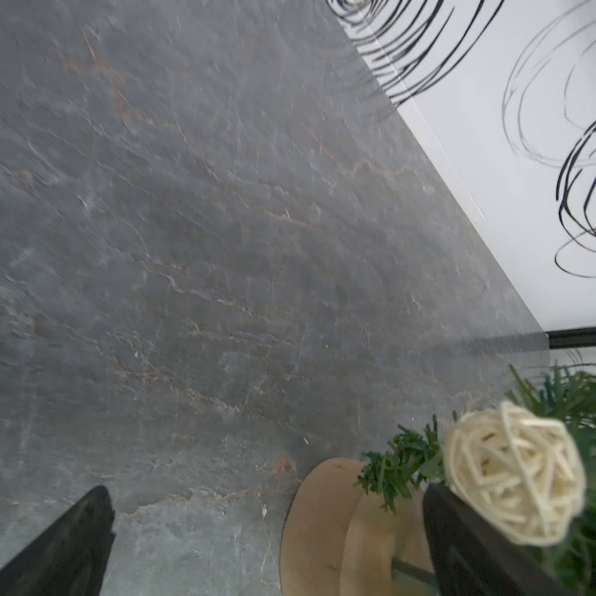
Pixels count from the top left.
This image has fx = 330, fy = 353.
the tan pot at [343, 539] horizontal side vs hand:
Right
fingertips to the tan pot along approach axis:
4.6 cm
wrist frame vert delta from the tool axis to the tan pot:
Down: 10.4 cm
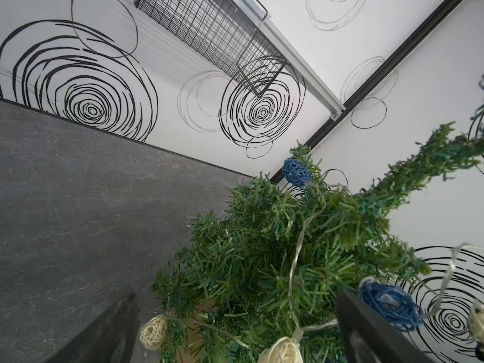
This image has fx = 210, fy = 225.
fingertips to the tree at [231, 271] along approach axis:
7.3 cm
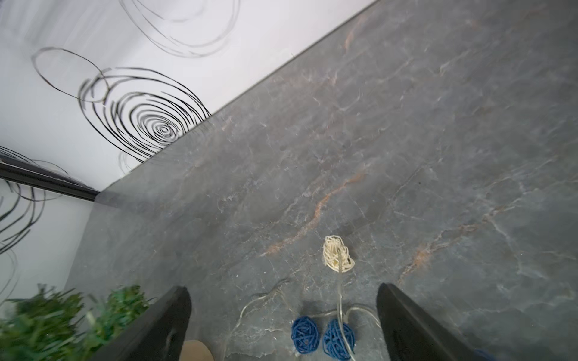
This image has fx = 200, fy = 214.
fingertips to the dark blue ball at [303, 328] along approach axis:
5.4 cm
